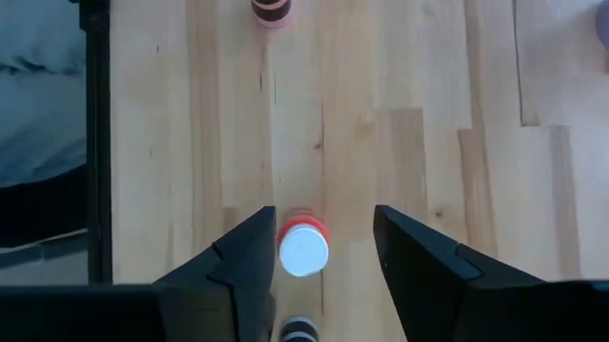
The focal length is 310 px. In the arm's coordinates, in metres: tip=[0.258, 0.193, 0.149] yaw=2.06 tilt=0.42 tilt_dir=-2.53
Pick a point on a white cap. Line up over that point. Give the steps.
White cap: at (303, 247)
Spot straight below the gripper: (325, 200)
Offset right in the picture ~ -0.014 m
Offset up in the picture ~ -0.022 m
Picture right, in the arm's axes = (cos(yaw), sin(yaw)) = (cos(2.06), sin(2.06)) = (-0.470, 0.883)
Picture up, in the arm's axes = (-sin(yaw), cos(yaw)) = (-0.883, -0.470)
Move = offset right * picture right + offset up * picture up = -0.014 * (-0.470, 0.883) + (-0.022) * (-0.883, -0.470) = (0.026, -0.002) m
Goal = tip + move = (0.258, 0.193) + (0.026, -0.002) = (0.284, 0.191) m
Length of the move = sqrt(0.026**2 + (-0.002)**2) = 0.026 m
Already lined up (within 0.02 m)? 0.026 >= 0.02, so no
